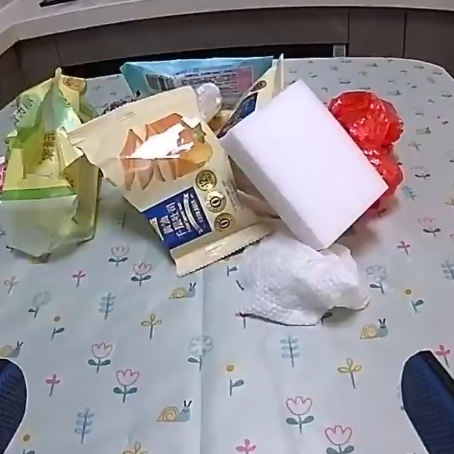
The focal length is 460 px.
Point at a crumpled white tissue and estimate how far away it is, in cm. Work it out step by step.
Location: (303, 288)
Edges: (294, 325), (311, 248)
Size in pixels = sqrt((311 - 294)^2 + (325 - 248)^2) = 79 px
Physical size ≈ 5.3 cm
Depth = focal length * physical size / size in pixels = 460 * 5.3 / 79 = 30.9 cm
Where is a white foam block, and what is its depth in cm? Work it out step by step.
Location: (303, 164)
Edges: (259, 109), (352, 223)
Size in pixels = sqrt((352 - 259)^2 + (223 - 109)^2) = 147 px
Physical size ≈ 9.8 cm
Depth = focal length * physical size / size in pixels = 460 * 9.8 / 147 = 30.7 cm
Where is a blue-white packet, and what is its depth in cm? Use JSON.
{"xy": [194, 78], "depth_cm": 40.6}
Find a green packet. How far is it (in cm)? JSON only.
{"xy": [48, 179], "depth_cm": 34.4}
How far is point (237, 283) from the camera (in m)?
0.331
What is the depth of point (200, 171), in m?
0.345
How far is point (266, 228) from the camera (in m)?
0.353
